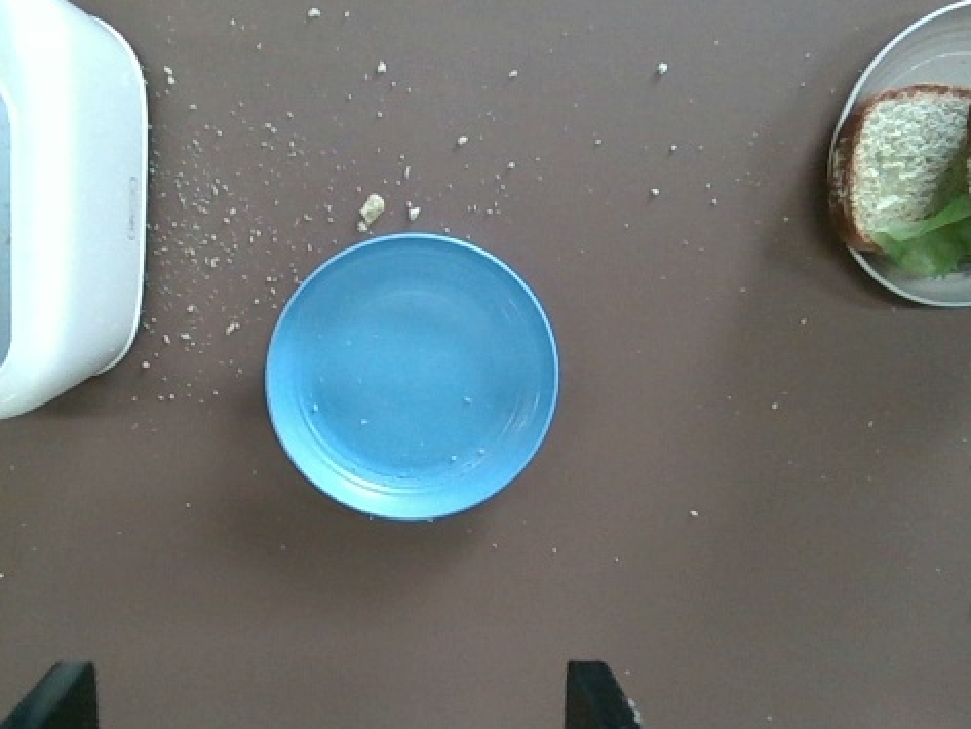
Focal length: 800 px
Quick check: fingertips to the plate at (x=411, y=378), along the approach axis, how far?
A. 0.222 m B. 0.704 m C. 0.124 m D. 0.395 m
D
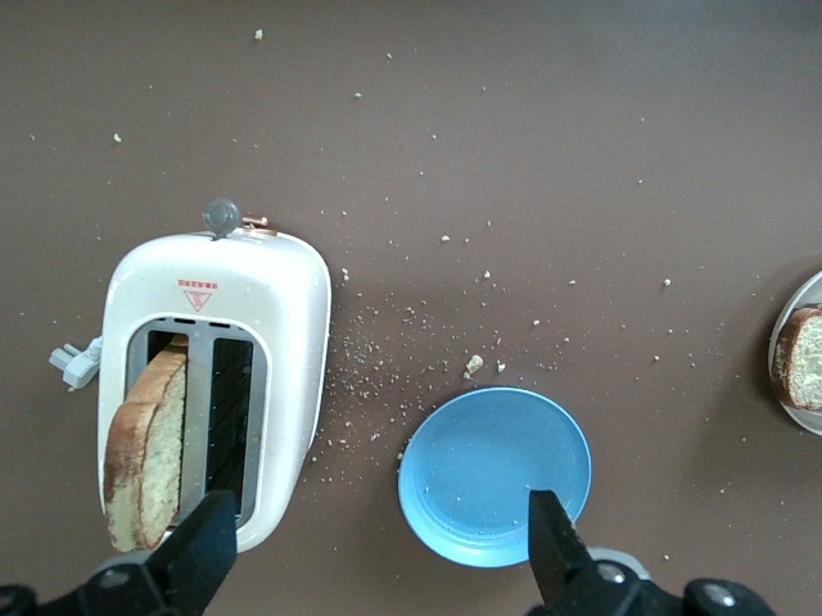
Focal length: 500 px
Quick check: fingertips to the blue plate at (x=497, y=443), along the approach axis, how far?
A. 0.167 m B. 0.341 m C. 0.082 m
B
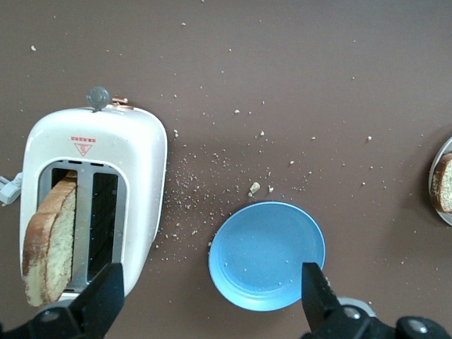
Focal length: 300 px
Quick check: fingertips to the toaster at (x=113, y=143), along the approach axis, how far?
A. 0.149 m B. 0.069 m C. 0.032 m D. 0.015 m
A
